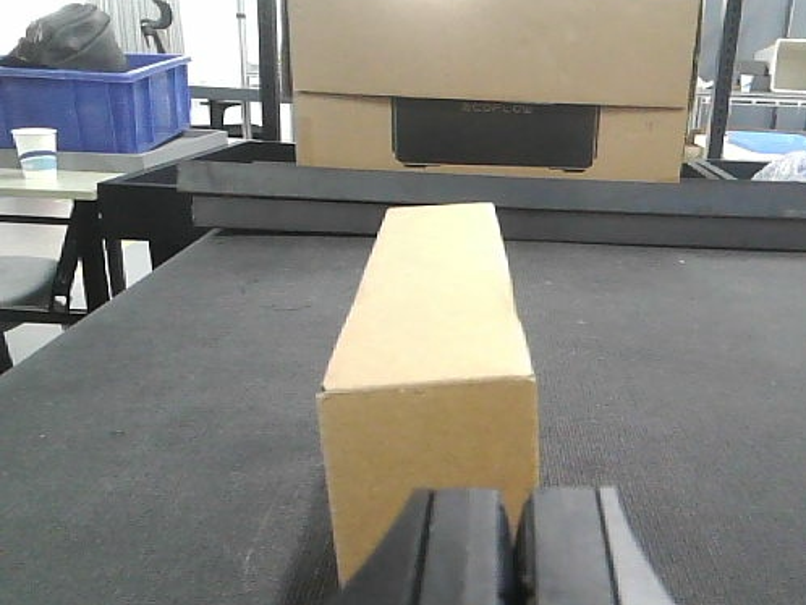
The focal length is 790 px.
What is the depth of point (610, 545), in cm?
9.9
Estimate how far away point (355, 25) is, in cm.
90.6
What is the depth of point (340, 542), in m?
0.273
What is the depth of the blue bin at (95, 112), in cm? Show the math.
Physical size ≈ 15.2 cm
Edge pixels: (95, 71), (95, 152)
Size in pixels = 152 - 71 = 81 px
Depth = focal length * physical size / size in pixels = 790 * 15.2 / 81 = 148.2 cm
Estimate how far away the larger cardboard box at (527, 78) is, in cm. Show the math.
Physical size ≈ 47.0 cm
Edge pixels: (290, 67), (691, 87)
Size in pixels = sqrt((691 - 290)^2 + (87 - 67)^2) = 401 px
Depth = focal length * physical size / size in pixels = 790 * 47.0 / 401 = 92.6 cm
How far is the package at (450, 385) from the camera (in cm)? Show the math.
Physical size ≈ 6.4 cm
Edge pixels: (317, 403), (534, 375)
Size in pixels = sqrt((534 - 317)^2 + (403 - 375)^2) = 219 px
Depth = focal length * physical size / size in pixels = 790 * 6.4 / 219 = 23.1 cm
